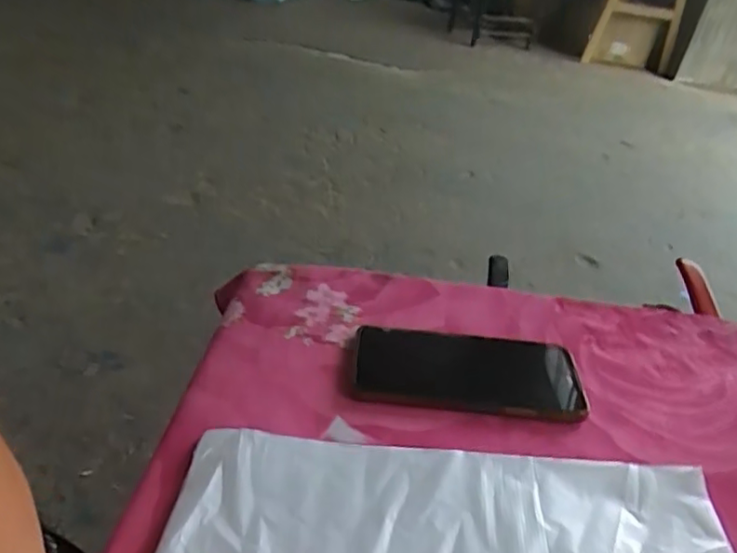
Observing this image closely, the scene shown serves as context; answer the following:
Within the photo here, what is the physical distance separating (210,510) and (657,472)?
0.872 feet

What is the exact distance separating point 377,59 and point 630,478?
157.3 centimetres

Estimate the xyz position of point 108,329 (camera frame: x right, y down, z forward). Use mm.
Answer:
(-574, 116, 1365)

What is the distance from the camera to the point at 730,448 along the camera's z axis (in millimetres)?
413

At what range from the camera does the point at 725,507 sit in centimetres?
36.8

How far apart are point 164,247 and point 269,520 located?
137.4cm

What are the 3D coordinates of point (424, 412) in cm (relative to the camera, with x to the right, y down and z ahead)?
(3.8, 9.2, 41.7)

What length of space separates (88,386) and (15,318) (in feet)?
0.805

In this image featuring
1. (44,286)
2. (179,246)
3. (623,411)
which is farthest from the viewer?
(179,246)

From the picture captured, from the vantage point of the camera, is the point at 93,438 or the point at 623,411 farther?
the point at 93,438

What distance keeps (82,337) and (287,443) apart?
1.100 meters

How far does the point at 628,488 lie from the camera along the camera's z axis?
368 mm

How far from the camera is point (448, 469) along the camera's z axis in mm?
371

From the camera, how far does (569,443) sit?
40.6cm

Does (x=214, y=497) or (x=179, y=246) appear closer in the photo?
(x=214, y=497)

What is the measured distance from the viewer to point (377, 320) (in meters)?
0.499

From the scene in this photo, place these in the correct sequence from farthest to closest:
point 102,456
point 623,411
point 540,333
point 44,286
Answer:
point 44,286
point 102,456
point 540,333
point 623,411

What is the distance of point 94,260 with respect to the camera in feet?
4.861

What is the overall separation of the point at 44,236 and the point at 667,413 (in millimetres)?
1441

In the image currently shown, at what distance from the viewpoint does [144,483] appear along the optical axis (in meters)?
0.360

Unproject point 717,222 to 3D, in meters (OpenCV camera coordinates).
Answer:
(0.930, -0.145, 1.648)

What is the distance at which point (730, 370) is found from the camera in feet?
1.572

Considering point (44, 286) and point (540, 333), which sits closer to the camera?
point (540, 333)
